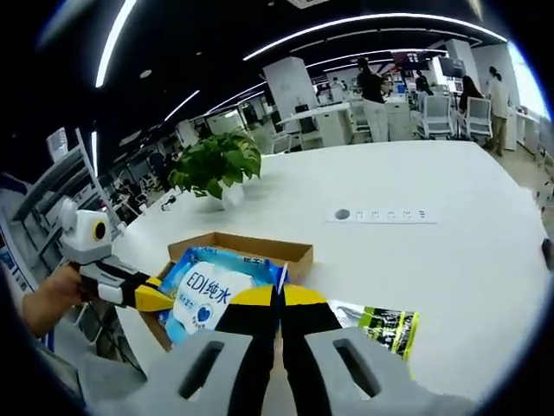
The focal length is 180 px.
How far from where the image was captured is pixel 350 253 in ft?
1.13

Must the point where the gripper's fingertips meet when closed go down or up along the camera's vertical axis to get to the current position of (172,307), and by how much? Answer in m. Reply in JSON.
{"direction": "down", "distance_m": 0.060}

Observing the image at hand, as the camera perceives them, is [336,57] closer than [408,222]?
No

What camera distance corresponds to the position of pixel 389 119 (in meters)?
2.08

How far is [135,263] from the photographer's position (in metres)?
0.61

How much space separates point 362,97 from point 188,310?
2.79 meters

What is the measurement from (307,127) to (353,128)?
2.09 meters

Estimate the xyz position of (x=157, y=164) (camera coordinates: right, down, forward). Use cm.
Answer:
(-419.0, -141.1, 523.1)

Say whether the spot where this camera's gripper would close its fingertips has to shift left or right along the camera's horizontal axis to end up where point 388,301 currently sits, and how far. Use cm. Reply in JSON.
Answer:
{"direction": "right", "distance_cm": 16.7}

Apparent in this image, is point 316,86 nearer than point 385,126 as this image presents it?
No

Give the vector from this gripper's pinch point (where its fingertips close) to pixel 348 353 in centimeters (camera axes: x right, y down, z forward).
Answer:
(1.4, -0.2, -8.2)

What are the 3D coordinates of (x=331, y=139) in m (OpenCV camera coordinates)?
(0.933, -1.120, 2.919)

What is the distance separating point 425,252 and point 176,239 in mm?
813

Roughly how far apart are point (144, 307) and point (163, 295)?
0.03m

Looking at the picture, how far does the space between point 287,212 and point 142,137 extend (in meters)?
6.72

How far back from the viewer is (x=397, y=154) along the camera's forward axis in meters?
0.61

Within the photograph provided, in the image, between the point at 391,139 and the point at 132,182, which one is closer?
the point at 391,139

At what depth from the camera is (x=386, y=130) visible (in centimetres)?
212.3

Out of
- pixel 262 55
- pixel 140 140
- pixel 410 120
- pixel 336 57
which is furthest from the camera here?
pixel 140 140

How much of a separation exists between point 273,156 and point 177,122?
6018 mm

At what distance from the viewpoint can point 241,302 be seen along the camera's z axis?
0.274 ft

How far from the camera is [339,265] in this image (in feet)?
1.08

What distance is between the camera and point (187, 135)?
5575 millimetres

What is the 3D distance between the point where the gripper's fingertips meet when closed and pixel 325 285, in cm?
21.2

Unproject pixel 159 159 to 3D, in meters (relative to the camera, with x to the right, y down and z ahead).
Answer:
(-4.124, -1.601, 5.275)

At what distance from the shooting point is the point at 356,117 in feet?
8.09

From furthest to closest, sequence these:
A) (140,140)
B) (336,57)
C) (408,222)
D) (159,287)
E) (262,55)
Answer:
(140,140), (336,57), (262,55), (408,222), (159,287)
